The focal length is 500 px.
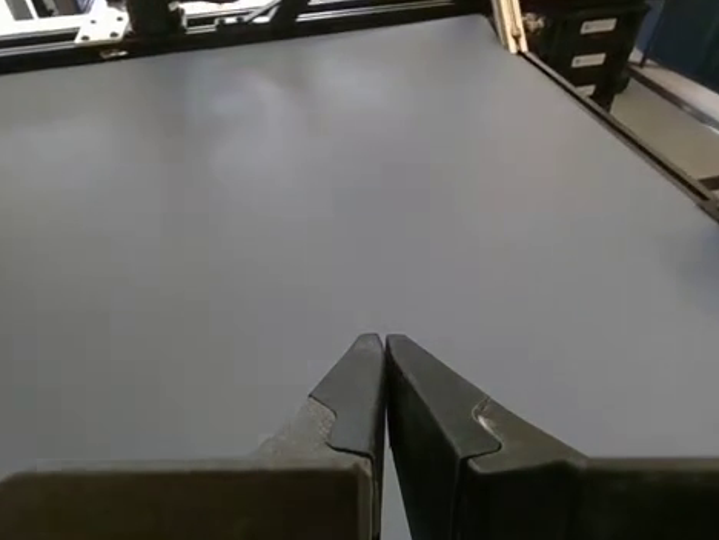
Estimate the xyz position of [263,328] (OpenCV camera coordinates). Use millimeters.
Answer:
(-51, 31, 259)

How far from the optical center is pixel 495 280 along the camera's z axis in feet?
0.94

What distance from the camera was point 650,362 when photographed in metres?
0.24

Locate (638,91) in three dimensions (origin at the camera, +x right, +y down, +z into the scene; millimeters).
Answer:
(1502, -963, 2745)

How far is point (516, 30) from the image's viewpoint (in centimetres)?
53.9

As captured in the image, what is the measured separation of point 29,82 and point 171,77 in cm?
15.0

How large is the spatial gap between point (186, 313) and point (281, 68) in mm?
340

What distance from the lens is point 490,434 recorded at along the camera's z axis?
0.06 metres

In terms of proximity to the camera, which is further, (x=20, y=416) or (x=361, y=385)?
(x=20, y=416)

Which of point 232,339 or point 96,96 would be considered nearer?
point 232,339

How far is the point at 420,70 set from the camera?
507 millimetres

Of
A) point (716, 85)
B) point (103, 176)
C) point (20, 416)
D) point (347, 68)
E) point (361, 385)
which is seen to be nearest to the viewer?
point (361, 385)

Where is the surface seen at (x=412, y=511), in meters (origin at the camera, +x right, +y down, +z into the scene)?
(0.009, 0.040, 0.082)

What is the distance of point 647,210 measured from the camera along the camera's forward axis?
33.4 cm

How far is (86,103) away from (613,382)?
48.6 cm

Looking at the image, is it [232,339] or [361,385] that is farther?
[232,339]

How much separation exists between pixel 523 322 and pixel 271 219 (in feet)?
0.56

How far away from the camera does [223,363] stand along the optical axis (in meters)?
0.24

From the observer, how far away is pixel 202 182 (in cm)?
35.9

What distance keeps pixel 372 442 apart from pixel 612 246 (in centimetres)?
29.0

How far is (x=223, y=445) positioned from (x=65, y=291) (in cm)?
14.4

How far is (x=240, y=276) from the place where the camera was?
0.945 feet

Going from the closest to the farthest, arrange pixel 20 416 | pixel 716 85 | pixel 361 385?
1. pixel 361 385
2. pixel 20 416
3. pixel 716 85
